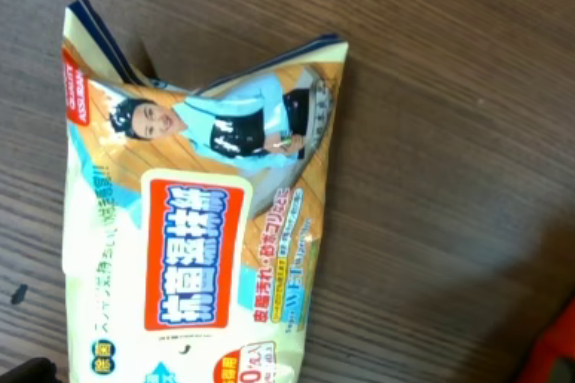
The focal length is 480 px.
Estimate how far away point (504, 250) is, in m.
0.29
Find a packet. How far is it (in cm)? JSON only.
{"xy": [195, 177], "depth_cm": 21.3}
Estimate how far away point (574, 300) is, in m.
0.30
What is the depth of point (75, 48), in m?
0.19
